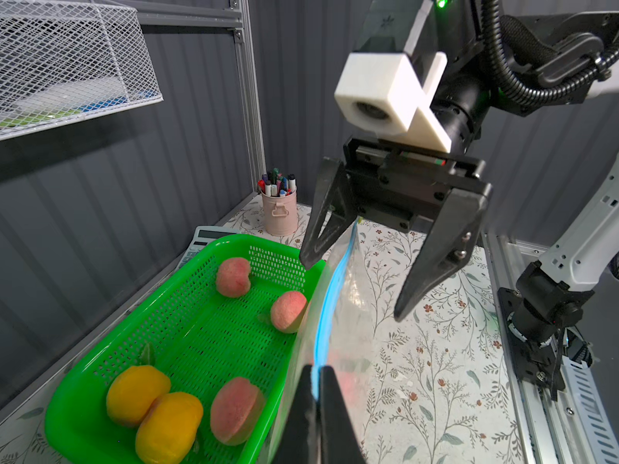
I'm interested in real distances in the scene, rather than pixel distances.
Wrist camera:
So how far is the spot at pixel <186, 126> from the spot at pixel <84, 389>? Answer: About 0.500 m apart.
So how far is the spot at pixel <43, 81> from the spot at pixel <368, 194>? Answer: About 0.375 m apart.
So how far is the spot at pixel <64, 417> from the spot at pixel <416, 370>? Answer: About 0.484 m apart.
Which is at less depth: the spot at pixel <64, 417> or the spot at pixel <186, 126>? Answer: the spot at pixel <64, 417>
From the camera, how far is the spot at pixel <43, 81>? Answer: The depth is 0.301 m.
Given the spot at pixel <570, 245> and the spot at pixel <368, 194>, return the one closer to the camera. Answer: The spot at pixel <368, 194>.
